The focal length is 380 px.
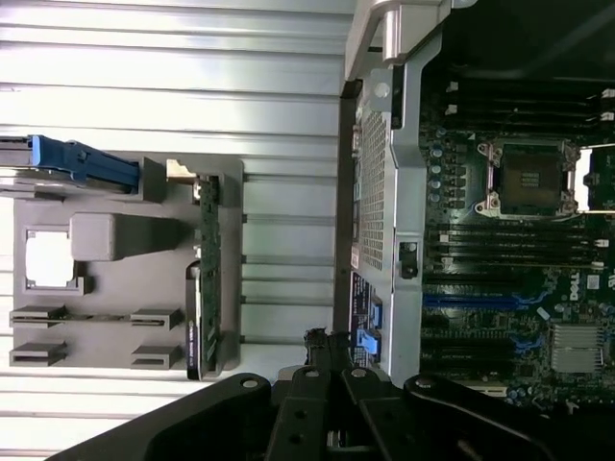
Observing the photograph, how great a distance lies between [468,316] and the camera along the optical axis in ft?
1.167

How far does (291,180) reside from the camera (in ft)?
1.201

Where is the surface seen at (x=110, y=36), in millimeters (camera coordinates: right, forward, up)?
(-190, 362, 193)

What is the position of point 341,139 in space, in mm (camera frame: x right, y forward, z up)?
(32, 350, 88)

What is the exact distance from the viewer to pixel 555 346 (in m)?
0.352

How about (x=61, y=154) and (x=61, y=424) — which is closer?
(x=61, y=154)

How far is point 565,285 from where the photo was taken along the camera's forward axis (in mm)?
357

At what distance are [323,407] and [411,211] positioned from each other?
0.446ft

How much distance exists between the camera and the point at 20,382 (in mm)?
373

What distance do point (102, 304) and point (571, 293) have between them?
450 millimetres

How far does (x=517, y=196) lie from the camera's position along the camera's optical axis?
1.153ft

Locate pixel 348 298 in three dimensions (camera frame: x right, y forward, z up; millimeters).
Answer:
(39, 356, -59)

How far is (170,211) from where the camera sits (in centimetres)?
36.2

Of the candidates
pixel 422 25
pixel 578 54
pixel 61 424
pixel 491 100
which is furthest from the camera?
pixel 61 424

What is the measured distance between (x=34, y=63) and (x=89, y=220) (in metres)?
0.252

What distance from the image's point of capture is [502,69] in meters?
0.335

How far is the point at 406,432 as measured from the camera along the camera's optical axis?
0.077 metres

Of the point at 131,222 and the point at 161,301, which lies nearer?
the point at 131,222

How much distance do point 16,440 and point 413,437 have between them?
18.17 inches

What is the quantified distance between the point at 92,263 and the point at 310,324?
0.716ft

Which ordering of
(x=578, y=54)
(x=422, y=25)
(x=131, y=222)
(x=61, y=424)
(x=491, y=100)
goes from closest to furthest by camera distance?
(x=422, y=25) < (x=131, y=222) < (x=578, y=54) < (x=491, y=100) < (x=61, y=424)

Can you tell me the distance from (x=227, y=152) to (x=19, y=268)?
0.228m
